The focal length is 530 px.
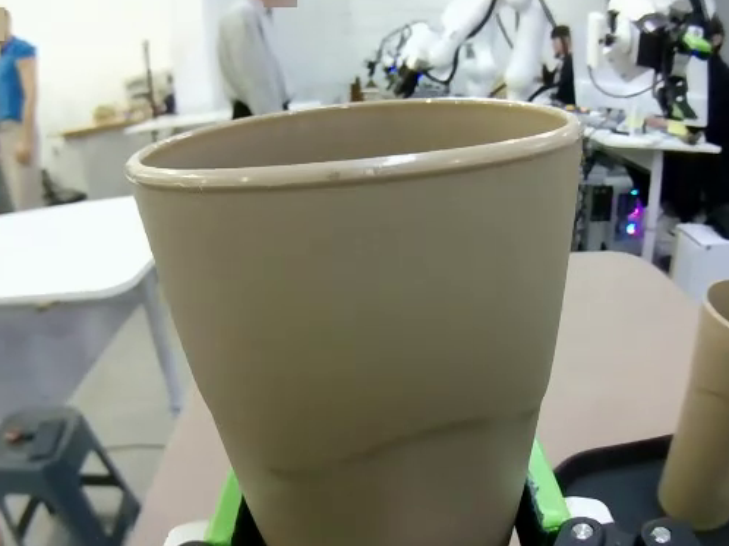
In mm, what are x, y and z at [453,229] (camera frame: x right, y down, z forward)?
(11, -5, 63)

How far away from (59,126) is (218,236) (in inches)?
179.12

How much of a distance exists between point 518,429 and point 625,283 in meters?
0.647

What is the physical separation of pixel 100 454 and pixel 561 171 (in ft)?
4.767

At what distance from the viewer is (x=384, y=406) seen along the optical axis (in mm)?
74

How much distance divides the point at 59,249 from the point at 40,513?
90.9 cm

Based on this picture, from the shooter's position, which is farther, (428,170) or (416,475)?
(416,475)

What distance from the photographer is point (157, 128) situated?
306.5 centimetres

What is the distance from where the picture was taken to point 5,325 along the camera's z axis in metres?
2.499

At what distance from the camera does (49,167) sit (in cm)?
387.0

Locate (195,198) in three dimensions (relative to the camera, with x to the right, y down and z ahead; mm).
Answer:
(-21, -9, 63)

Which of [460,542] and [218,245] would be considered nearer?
[218,245]

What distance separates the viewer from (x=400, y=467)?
81 millimetres

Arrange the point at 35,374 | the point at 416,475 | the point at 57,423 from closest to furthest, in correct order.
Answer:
the point at 416,475, the point at 57,423, the point at 35,374

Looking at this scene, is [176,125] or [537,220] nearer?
[537,220]

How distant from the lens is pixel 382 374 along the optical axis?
0.071 metres

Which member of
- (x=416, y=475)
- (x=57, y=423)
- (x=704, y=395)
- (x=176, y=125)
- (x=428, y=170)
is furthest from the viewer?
(x=176, y=125)

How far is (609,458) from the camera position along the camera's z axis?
1.177 feet

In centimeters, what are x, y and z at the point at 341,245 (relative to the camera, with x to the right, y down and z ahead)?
(-0.3, -0.3, 6.2)

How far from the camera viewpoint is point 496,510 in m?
0.096

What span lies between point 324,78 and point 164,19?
1.602 metres

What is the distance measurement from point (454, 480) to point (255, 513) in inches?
1.68

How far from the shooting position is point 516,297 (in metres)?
0.073
